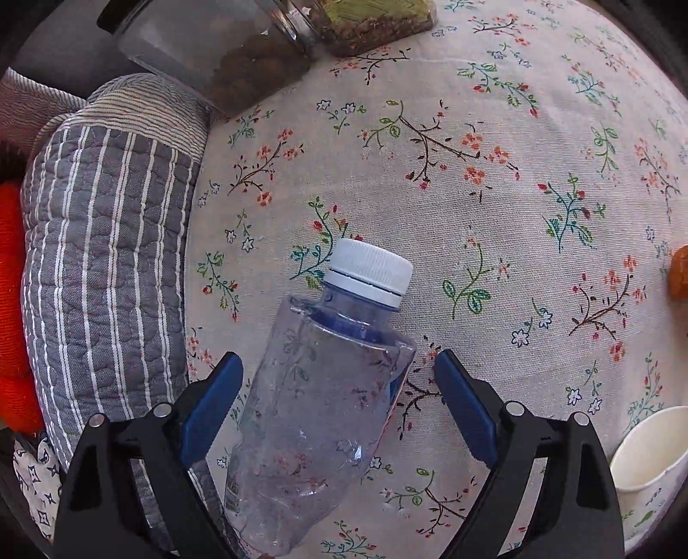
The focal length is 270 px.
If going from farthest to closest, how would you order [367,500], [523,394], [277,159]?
[277,159]
[367,500]
[523,394]

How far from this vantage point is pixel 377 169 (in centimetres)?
12.6

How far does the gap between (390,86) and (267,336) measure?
0.166 metres

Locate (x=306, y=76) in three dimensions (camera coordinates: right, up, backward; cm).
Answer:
(-2.4, 15.2, -14.9)

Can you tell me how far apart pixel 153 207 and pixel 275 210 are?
3.79 inches

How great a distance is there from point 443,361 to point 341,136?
0.129 m

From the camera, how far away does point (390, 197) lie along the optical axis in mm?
123

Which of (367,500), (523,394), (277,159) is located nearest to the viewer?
(523,394)

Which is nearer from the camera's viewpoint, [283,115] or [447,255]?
[447,255]

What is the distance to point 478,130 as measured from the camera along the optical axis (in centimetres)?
10.6

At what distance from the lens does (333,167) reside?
0.136 m

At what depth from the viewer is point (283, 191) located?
0.483ft

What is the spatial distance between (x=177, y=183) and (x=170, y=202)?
0.017 m

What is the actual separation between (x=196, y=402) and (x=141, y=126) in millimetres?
190

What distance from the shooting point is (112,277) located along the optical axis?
0.123m

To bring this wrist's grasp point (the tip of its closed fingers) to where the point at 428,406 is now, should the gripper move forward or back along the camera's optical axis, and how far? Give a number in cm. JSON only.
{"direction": "back", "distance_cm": 2.0}

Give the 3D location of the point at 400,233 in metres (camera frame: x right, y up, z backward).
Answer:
(0.029, 0.024, -0.121)

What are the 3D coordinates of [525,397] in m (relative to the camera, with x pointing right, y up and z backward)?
(0.087, -0.053, -0.093)

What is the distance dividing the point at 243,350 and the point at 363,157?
0.132m

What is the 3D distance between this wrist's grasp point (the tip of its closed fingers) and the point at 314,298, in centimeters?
3.1

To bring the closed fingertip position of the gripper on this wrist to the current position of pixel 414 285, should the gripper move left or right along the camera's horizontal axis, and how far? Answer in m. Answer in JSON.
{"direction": "right", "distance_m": 0.035}

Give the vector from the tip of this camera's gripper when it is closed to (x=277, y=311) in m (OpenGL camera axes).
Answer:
(-0.032, 0.021, -0.006)

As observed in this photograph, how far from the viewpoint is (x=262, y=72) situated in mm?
145

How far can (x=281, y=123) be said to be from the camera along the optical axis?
152mm

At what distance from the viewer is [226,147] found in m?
0.172

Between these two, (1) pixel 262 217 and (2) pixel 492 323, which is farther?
(1) pixel 262 217
